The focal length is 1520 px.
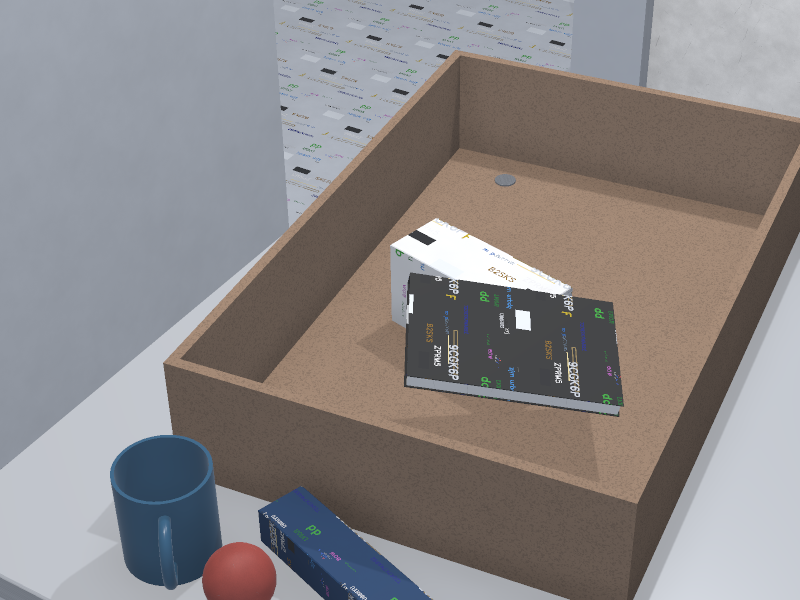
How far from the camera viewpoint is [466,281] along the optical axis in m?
1.32

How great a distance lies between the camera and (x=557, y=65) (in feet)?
10.91

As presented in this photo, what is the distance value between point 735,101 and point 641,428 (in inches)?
62.73

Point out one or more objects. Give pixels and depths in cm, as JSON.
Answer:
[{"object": "ball", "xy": [239, 573], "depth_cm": 113.9}, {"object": "mug", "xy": [169, 527], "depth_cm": 114.5}]

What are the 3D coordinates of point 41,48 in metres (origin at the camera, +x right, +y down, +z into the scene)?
(-0.362, -0.254, 1.538)

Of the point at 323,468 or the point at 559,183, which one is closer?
the point at 323,468

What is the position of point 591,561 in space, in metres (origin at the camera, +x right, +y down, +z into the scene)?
(0.144, 0.197, 1.149)

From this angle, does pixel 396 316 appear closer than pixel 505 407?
No

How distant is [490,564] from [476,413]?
19.1cm

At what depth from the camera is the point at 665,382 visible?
1389 millimetres

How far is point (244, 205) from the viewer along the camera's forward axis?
1.95 m

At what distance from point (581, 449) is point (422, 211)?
403 millimetres

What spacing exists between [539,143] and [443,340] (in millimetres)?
477

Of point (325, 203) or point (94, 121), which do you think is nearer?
point (325, 203)

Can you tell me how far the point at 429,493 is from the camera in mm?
1184

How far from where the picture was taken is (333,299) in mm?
1499

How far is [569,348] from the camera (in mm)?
1285

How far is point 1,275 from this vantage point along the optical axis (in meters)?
1.59
